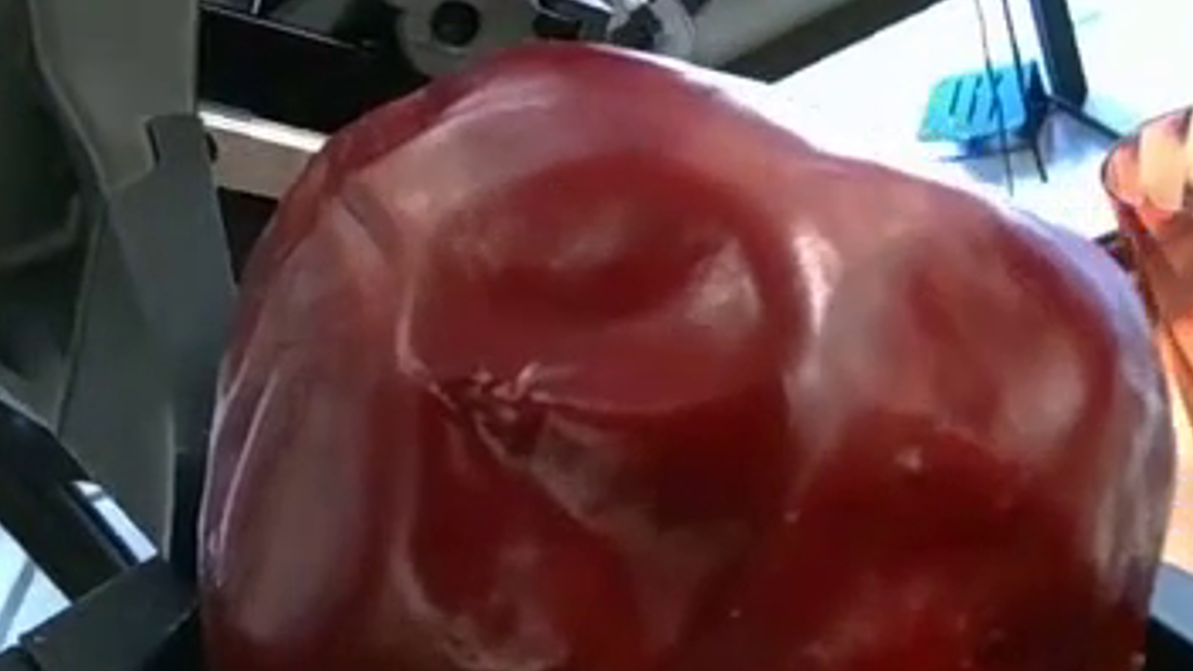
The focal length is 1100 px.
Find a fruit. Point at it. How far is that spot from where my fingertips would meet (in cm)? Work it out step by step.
Where the fingertips would meet: at (625, 549), depth ≈ 10.9 cm
Fruit: at (682, 564), depth ≈ 6.5 cm
Ahead = object depth − fingertip depth = 6.5 − 10.9 = -4.4 cm
Right of the fingertips ≈ -0.1 cm
Down from the fingertips ≈ -0.7 cm
Straight-line distance = √(ahead² + right² + down²) = √((-4.4)² + (-0.1)² + (-0.7)²) = 4.5 cm
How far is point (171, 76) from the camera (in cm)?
12.2
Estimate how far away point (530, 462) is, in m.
0.07
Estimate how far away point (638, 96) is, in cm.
7.3
